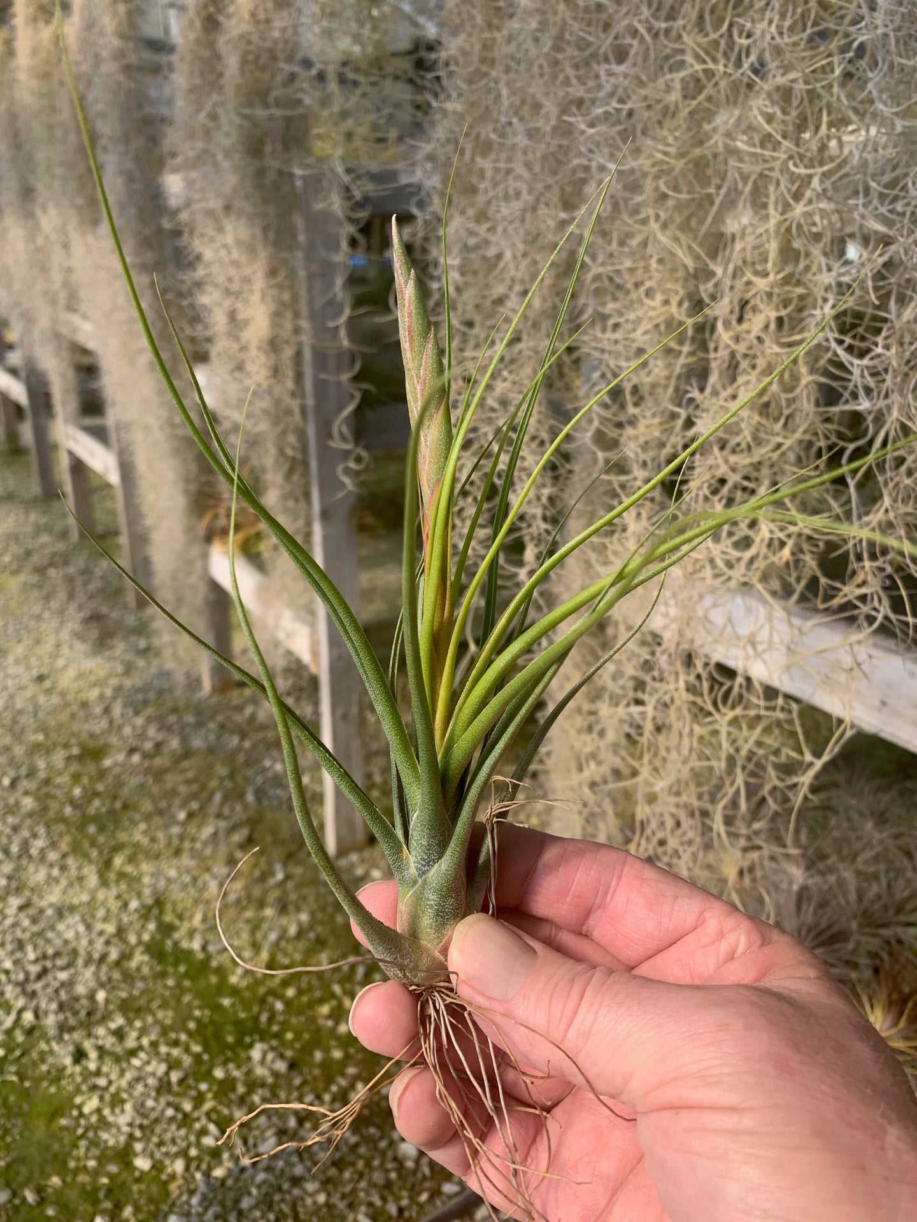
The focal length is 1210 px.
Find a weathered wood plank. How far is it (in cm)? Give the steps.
Position in the image: (332, 495)
Opposite edges: (317, 172), (346, 852)
Span in pixels = √((346 - 317)² + (852 - 172)²) = 681 px
Real span ≈ 89.7 cm
Depth = focal length · real span / span in pixels = 1210 · 89.7 / 681 = 159.4 cm
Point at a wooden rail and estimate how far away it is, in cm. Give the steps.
Position in the image: (267, 605)
Opposite edges: (211, 545), (318, 670)
Span in pixels = √((318 - 211)² + (670 - 545)²) = 165 px
Real span ≈ 25.4 cm
Depth = focal length · real span / span in pixels = 1210 · 25.4 / 165 = 186.3 cm
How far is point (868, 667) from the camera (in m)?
1.034
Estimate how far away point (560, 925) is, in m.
0.875
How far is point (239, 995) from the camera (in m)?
1.513
